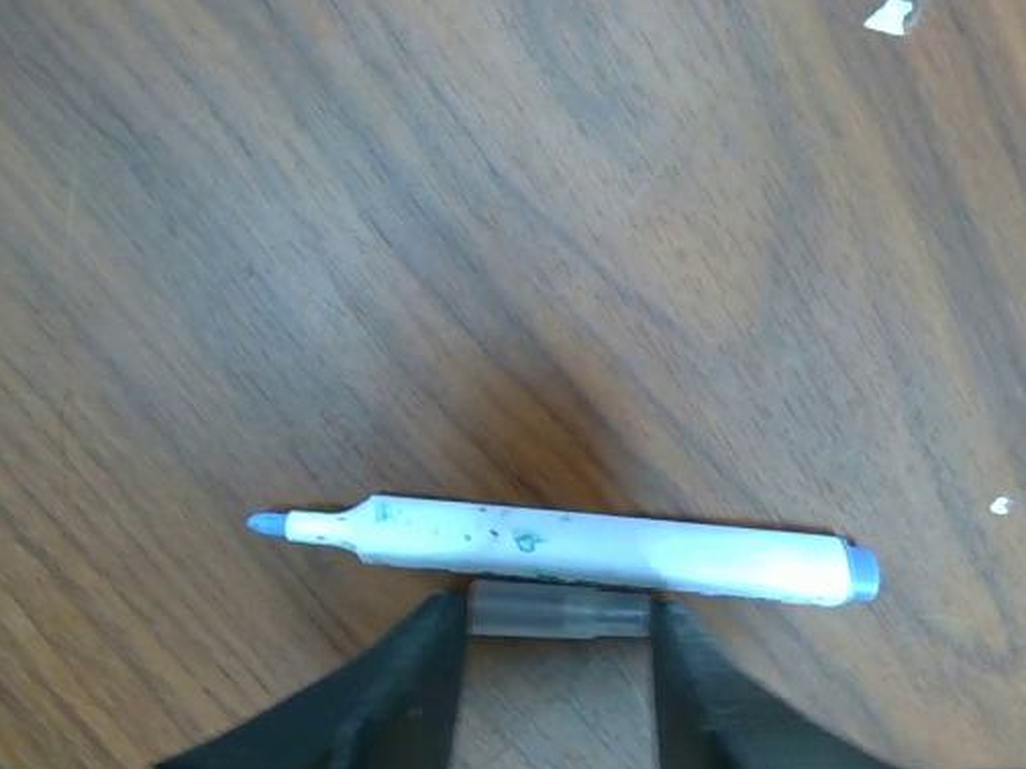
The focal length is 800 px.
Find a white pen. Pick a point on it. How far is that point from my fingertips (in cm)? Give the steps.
Where the fingertips would meet: at (554, 623), depth ≈ 14.8 cm
White pen: at (392, 531), depth ≈ 13.9 cm
Ahead = object depth − fingertip depth = 13.9 − 14.8 = -0.9 cm
Right of the fingertips ≈ -2.8 cm
Down from the fingertips ≈ -1.8 cm
Distance = √(ahead² + right² + down²) = √((-0.9)² + (-2.8)² + (-1.8)²) = 3.4 cm
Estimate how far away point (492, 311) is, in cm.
13.8
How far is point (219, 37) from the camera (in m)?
0.126
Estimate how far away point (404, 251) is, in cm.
13.5
